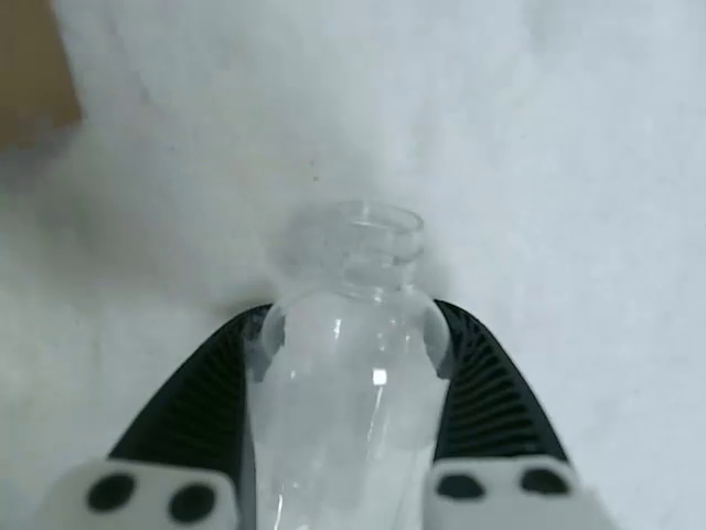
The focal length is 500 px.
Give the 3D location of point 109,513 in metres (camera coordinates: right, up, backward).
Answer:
(-0.036, -0.035, -0.070)

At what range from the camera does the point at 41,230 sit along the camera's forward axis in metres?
0.138

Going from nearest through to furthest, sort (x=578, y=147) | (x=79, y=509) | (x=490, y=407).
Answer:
(x=79, y=509)
(x=490, y=407)
(x=578, y=147)

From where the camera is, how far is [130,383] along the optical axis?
157mm

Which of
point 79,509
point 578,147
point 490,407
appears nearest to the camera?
point 79,509

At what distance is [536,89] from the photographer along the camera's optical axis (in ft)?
0.421

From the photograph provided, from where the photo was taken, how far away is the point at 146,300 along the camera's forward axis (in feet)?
0.481

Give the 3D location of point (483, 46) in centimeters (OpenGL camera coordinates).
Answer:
(3.0, 5.4, -12.4)

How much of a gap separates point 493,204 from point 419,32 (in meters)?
0.049

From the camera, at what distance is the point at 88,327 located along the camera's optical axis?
0.490ft

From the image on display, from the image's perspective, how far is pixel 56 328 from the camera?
0.490 feet

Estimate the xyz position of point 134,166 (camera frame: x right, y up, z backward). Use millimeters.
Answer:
(-61, 26, -132)

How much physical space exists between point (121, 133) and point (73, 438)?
103 millimetres

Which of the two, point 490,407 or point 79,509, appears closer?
point 79,509

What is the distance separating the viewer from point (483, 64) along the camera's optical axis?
0.411 feet

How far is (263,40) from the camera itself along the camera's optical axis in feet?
0.397

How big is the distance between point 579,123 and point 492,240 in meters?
0.038

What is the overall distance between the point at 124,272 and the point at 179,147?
0.134 ft

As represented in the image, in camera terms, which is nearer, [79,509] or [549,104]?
[79,509]

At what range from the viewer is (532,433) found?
92 mm

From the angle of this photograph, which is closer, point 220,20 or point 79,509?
point 79,509

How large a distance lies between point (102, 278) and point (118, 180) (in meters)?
0.030

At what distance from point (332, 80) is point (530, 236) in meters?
0.070
